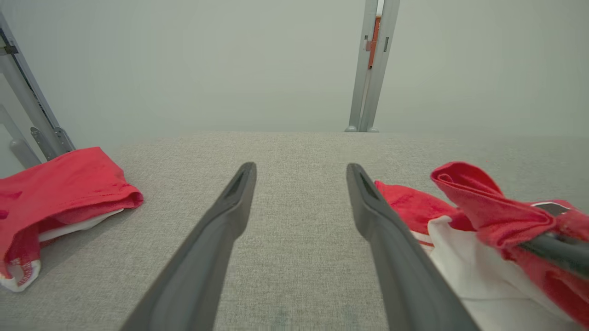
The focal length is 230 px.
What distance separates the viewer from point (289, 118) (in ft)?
2.344

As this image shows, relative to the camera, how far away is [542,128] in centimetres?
70.1

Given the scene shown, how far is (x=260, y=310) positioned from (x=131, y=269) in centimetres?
11.9

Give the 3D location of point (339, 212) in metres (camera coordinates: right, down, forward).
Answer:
(0.048, 0.058, 0.236)

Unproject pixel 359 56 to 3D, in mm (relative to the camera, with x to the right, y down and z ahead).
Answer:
(179, -277, 612)

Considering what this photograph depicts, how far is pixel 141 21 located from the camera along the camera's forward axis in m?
0.570

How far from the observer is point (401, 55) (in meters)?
0.601

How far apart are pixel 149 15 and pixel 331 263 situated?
28.11 inches

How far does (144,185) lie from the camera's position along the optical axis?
0.919 feet

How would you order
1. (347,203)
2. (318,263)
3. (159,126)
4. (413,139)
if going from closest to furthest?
(318,263), (347,203), (413,139), (159,126)

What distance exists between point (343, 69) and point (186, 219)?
0.567 meters

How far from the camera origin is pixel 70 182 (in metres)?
0.217

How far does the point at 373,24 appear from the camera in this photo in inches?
22.41

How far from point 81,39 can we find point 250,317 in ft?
2.726

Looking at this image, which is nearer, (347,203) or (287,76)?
(347,203)

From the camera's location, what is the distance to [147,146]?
0.369 metres

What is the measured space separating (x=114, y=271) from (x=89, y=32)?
712 millimetres

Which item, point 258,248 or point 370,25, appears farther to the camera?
point 370,25

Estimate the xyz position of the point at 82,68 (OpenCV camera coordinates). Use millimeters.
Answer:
(-621, -263, 632)

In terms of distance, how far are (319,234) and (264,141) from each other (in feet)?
0.669

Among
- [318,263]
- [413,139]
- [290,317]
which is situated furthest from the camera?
[413,139]

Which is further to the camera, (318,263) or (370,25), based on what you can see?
(370,25)

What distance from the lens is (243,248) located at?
0.665ft
